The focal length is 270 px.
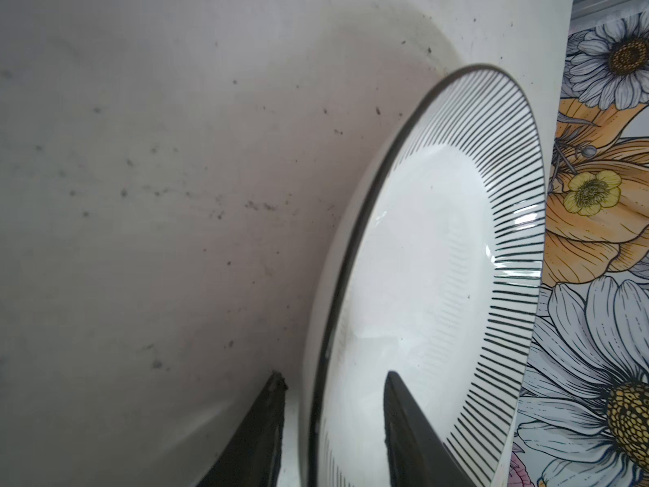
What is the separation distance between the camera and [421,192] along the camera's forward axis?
0.410 ft

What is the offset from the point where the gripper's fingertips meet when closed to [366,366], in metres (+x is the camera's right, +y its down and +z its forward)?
(0.014, 0.003, 0.024)

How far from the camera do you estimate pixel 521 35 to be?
0.762 ft

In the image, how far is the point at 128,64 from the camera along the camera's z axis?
6.3 cm

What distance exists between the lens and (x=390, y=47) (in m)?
0.12

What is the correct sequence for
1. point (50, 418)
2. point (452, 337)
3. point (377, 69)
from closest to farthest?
1. point (50, 418)
2. point (377, 69)
3. point (452, 337)

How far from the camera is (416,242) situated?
0.424 ft

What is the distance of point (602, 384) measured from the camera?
35.8cm

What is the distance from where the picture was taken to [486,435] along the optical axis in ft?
0.55

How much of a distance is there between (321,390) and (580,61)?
563 millimetres

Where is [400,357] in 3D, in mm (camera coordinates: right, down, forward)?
(38, 53, 135)

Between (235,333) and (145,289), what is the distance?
0.03 metres

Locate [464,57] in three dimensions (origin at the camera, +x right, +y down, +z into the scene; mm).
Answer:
(89, -110, 165)

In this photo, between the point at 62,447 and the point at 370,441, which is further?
the point at 370,441

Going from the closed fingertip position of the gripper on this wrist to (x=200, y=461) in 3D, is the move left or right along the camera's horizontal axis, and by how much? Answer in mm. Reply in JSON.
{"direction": "left", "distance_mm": 42}

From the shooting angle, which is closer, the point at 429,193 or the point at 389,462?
the point at 389,462

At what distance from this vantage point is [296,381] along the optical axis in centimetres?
10.8

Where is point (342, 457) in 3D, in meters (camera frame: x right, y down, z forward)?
(0.008, 0.084, 0.117)

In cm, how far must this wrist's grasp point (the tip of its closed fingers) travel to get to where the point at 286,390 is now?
1.8

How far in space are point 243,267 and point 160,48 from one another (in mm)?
57

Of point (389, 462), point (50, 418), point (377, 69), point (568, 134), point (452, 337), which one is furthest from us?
point (568, 134)

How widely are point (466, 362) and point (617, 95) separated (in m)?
0.43

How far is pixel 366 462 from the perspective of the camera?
0.13 metres

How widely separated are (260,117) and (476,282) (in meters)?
0.17

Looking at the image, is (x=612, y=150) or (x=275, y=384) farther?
(x=612, y=150)

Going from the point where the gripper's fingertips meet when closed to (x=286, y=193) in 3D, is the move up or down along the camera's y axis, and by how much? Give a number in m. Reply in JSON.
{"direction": "up", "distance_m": 0.064}
